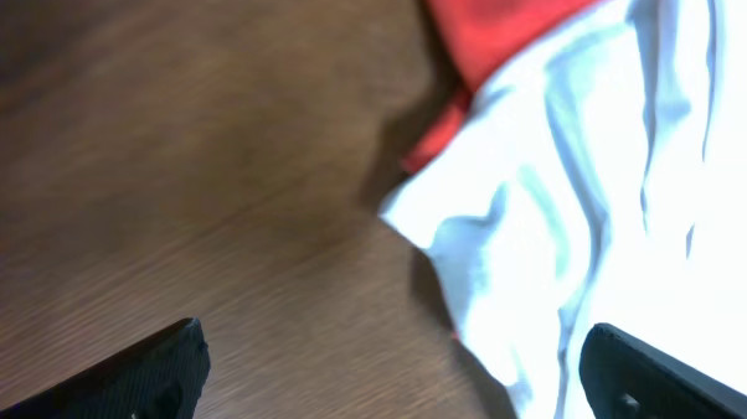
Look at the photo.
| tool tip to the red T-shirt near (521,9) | 0.118 m |
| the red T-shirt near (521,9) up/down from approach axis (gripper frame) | up by 0.072 m |
